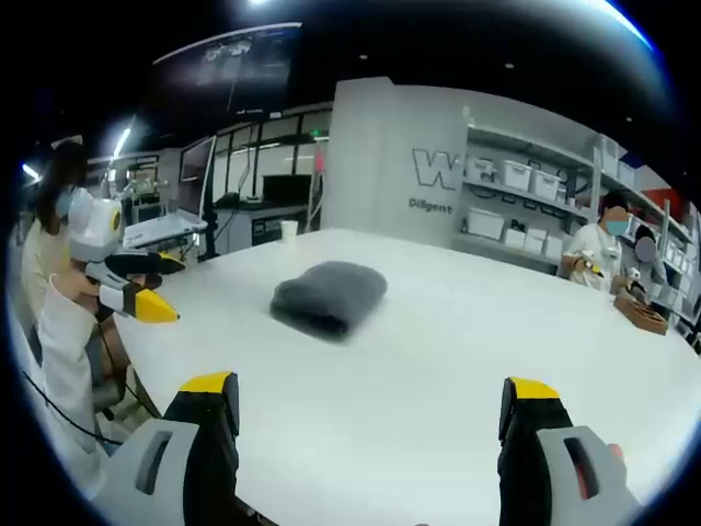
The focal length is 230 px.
Out of the point at (233, 184) and the point at (541, 248), closest to the camera is the point at (541, 248).
Between the point at (255, 269) and the point at (479, 96), the more distant from the lens is the point at (479, 96).
From the viewpoint of this photo, the point at (367, 219) is 9.5 feet away.
